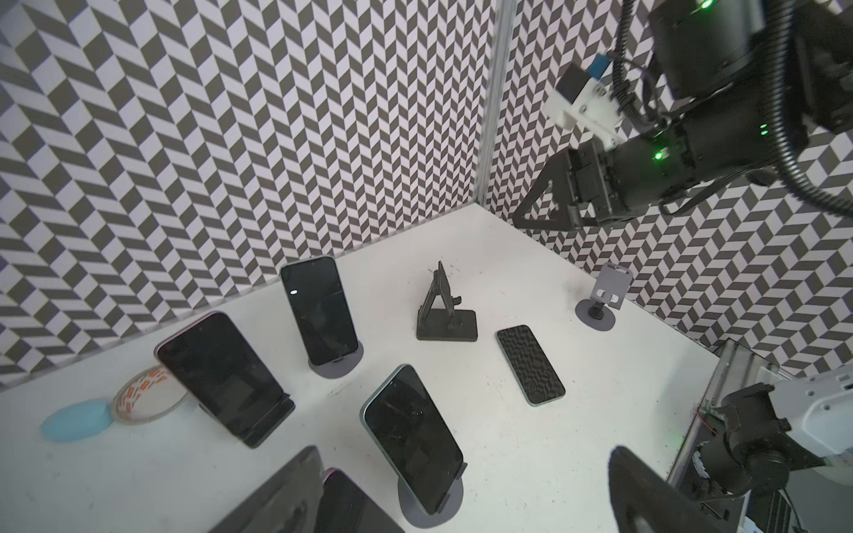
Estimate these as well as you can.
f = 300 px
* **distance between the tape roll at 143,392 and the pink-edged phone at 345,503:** 38.8 cm
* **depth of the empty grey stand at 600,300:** 59.3 cm
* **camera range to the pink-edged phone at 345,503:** 27.0 cm
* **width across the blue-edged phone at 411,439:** 7.9 cm
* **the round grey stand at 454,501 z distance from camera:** 38.1 cm
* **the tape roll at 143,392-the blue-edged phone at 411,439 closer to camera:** the blue-edged phone
